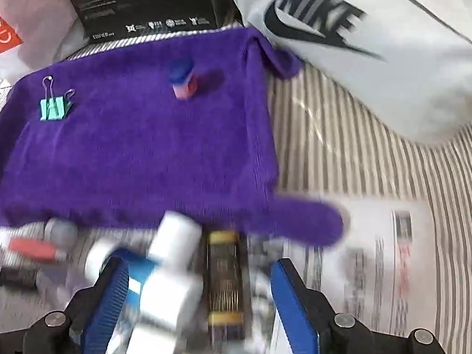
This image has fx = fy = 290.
How wide is the white cylinder at (x=174, y=244) from the gripper's point of view?
A) 0.4 centimetres
B) 0.8 centimetres
C) 1.5 centimetres
D) 2.8 centimetres
-> D) 2.8 centimetres
What distance is the white cylinder at (x=174, y=244) from the camera at?
A) 27.3 centimetres
B) 18.1 centimetres
-> B) 18.1 centimetres
Could you estimate how far the purple towel is from the camera?
A) 12.3 centimetres
B) 111.1 centimetres
C) 25.6 centimetres
D) 53.4 centimetres
-> C) 25.6 centimetres
